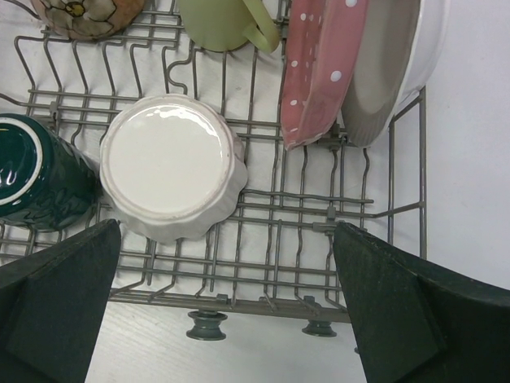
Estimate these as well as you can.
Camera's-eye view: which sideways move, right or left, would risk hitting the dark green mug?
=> left
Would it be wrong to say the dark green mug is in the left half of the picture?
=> no
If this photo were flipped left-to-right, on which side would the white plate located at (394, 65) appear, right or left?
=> left
